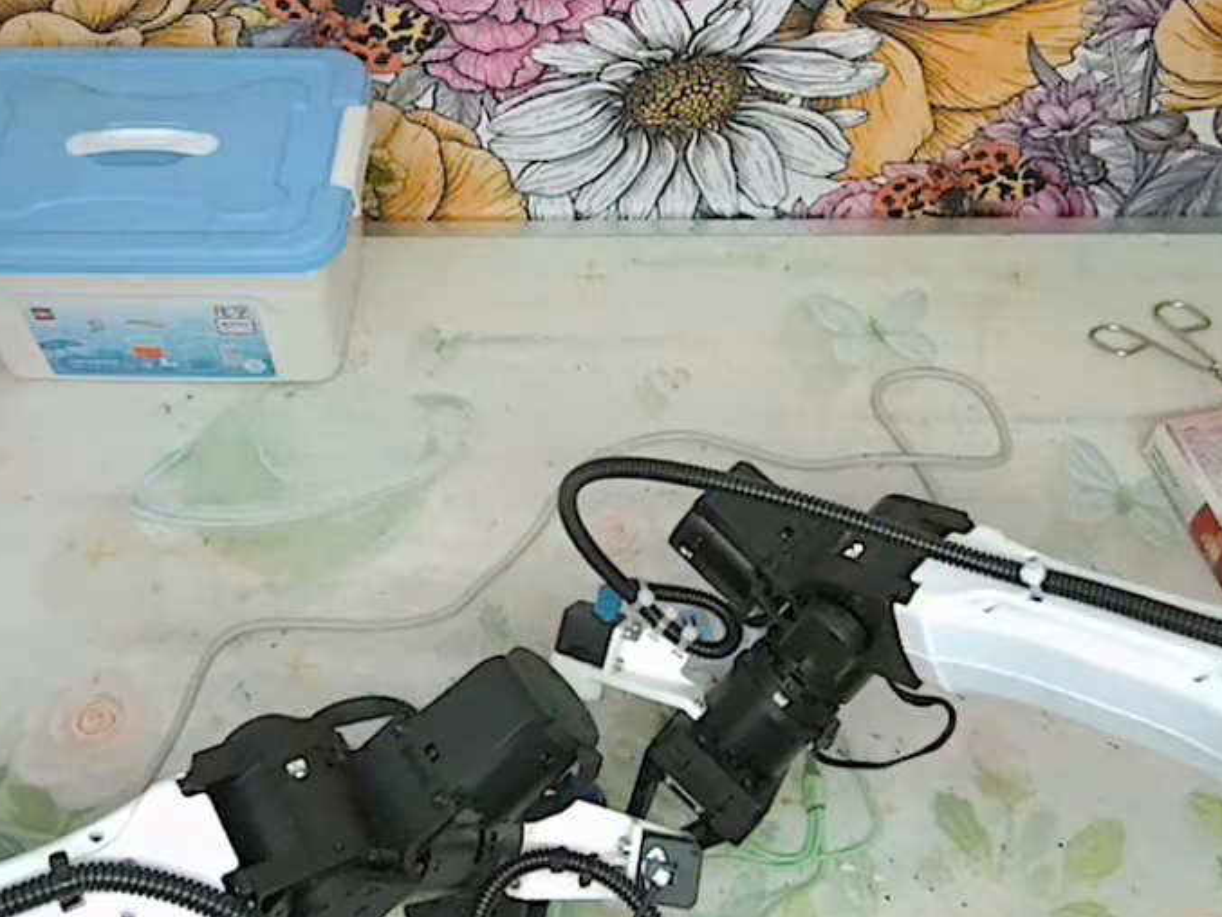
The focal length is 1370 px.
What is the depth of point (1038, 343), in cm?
115.8
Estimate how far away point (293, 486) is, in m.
1.065
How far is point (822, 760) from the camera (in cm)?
72.6
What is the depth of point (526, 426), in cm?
109.8
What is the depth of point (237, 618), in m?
1.000
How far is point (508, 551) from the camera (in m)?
1.025
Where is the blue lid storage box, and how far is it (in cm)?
(83, 260), 99.0 cm
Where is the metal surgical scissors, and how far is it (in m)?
(1183, 324), 1.171 m
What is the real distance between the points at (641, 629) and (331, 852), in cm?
26.7
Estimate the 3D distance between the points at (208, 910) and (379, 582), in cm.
52.5
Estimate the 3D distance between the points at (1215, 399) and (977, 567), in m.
0.612
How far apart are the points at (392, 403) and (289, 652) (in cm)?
23.5
